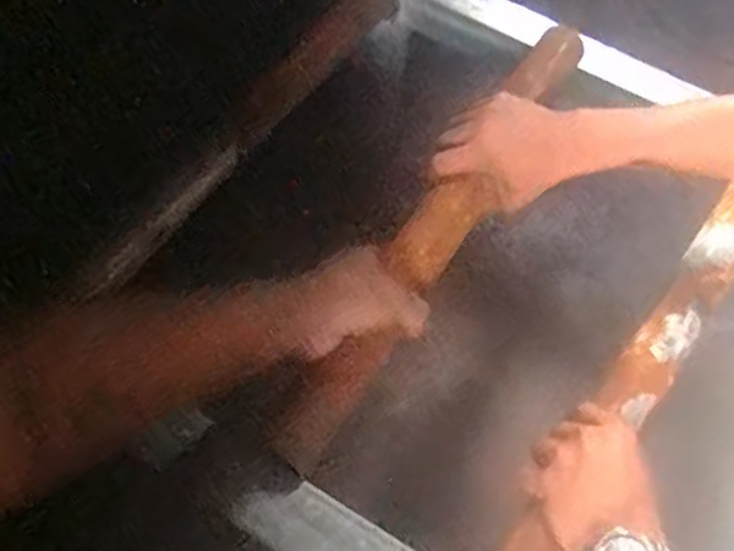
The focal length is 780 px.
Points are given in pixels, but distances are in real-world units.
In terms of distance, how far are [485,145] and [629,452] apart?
273 millimetres

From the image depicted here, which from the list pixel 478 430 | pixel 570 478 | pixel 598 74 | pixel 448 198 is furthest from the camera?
pixel 478 430

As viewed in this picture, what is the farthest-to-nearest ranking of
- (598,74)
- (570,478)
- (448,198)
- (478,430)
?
(478,430), (598,74), (448,198), (570,478)

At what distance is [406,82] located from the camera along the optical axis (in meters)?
0.992

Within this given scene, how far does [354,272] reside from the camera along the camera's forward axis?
54.2 centimetres

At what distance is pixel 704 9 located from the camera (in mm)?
1596

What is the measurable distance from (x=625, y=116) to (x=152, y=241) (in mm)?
409

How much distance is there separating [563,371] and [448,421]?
150 mm

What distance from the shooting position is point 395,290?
1.844 feet

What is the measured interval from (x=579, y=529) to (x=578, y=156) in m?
0.303

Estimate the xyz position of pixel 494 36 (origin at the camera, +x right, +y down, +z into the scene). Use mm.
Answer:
(135, -253, 822)

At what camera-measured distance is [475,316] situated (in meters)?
0.927

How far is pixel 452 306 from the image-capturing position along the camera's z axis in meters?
0.928

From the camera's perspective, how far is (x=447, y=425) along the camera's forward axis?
868 mm

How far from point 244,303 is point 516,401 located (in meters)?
0.487

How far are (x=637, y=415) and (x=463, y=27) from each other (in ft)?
1.433

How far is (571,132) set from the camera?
653 mm

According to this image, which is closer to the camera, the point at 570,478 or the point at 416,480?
the point at 570,478

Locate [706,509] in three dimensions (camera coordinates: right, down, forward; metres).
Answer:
(0.402, 0.278, 0.909)

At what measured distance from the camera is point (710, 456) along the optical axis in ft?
3.036

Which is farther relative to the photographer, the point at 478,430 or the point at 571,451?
the point at 478,430

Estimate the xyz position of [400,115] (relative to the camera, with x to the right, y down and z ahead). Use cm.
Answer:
(4.5, -21.0, 102.9)

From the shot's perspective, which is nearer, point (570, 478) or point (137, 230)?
point (570, 478)
